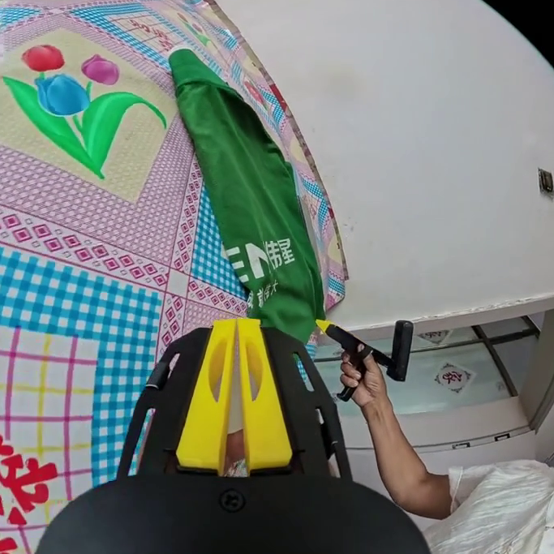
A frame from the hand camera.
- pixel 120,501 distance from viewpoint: 0.027 m
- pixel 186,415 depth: 0.062 m
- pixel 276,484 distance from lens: 0.041 m
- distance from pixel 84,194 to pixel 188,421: 0.146 m
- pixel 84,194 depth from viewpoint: 0.108 m
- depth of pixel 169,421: 0.058 m
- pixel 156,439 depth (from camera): 0.051 m
